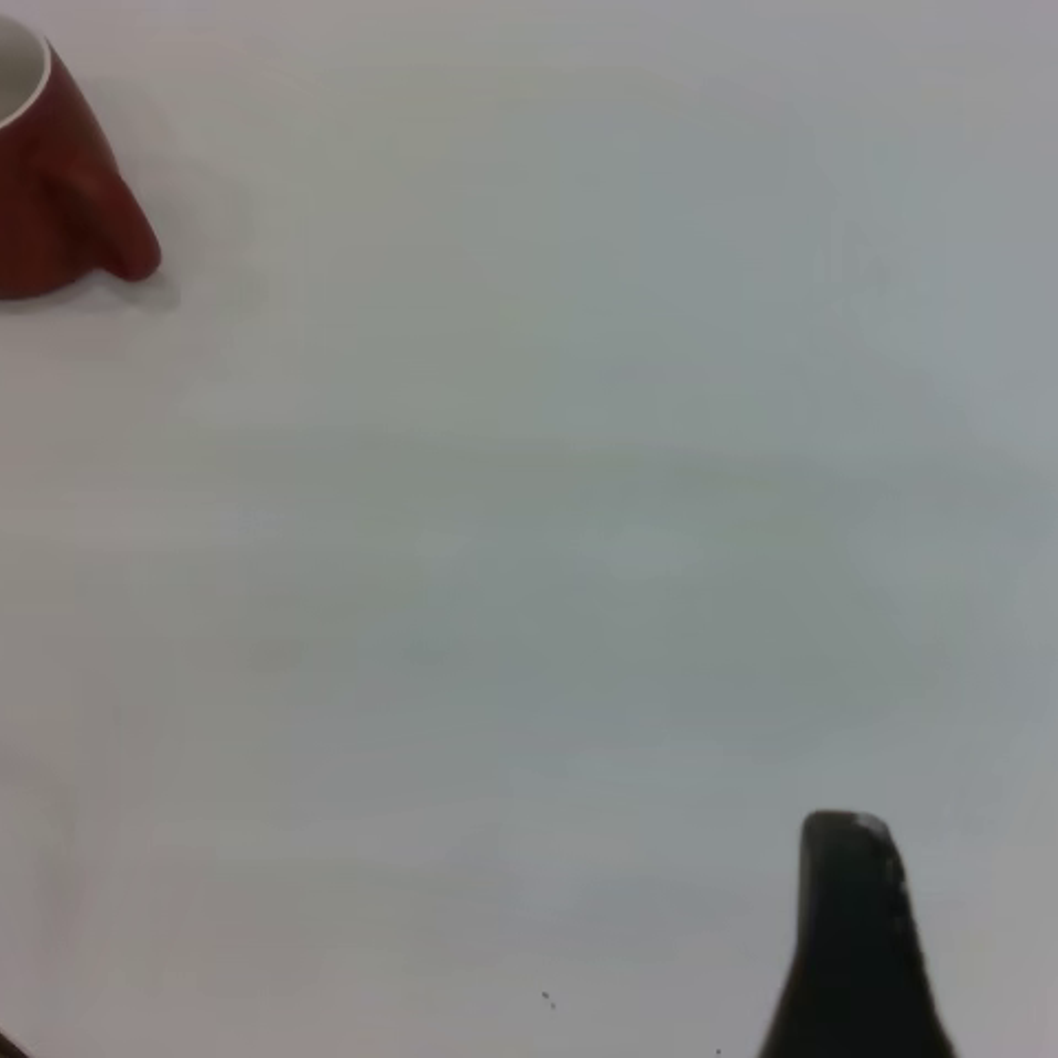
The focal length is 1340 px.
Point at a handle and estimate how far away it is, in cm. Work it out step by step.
Position in the image: (89, 186)
Opposite edges: (65, 150), (146, 277)
Span in the image = √((146 - 65)² + (277 - 150)²) = 151 px
Real span ≈ 6.0 cm
Distance = focal length · real span / span in the image = 1340 · 6.0 / 151 = 53.2 cm
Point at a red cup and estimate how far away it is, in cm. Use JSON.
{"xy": [34, 203], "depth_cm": 52.9}
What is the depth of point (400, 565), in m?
0.519
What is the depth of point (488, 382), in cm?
56.3
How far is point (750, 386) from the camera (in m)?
0.566
